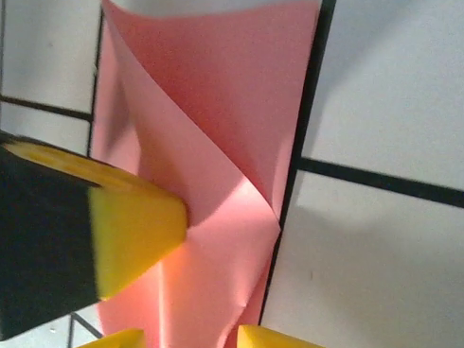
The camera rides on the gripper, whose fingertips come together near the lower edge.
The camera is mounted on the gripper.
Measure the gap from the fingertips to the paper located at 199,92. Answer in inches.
3.2
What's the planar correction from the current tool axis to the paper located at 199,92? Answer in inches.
right by 0.1, up by 2.0
